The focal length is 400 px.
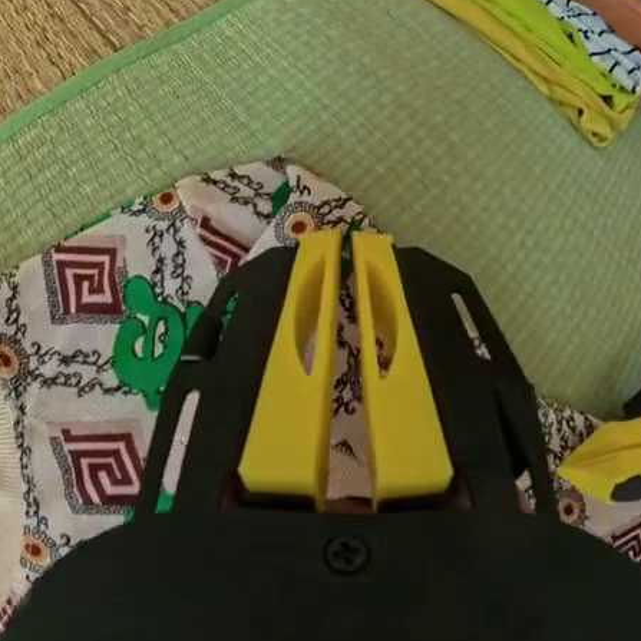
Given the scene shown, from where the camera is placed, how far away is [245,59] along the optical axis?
0.698 feet

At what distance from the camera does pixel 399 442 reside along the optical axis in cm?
7.2

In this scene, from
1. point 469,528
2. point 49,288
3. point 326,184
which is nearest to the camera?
point 469,528

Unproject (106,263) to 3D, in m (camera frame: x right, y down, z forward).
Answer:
(-0.100, -0.024, 0.174)

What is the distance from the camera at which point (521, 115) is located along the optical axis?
0.244m

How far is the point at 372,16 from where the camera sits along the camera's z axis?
0.241 meters

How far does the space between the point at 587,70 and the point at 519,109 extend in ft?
0.233

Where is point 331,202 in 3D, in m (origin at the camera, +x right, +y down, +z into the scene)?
(0.005, -0.059, 0.198)

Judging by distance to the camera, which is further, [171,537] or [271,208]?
[271,208]

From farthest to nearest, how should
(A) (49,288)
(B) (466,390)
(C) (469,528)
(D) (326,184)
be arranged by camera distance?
(D) (326,184)
(A) (49,288)
(B) (466,390)
(C) (469,528)

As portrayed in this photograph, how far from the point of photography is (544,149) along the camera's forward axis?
24.1 centimetres

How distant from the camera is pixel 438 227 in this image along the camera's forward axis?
210 mm

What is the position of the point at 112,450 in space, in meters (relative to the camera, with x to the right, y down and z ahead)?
(-0.089, 0.058, 0.159)

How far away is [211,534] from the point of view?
2.20 inches

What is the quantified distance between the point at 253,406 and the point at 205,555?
31mm

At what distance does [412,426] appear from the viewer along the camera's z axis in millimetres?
73

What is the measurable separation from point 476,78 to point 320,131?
137mm

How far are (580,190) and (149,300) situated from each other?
28.1cm

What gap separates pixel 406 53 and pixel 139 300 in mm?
234

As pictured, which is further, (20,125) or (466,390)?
(20,125)

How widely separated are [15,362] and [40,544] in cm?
8.2

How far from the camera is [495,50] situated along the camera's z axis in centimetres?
25.6

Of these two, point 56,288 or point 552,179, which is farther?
point 552,179
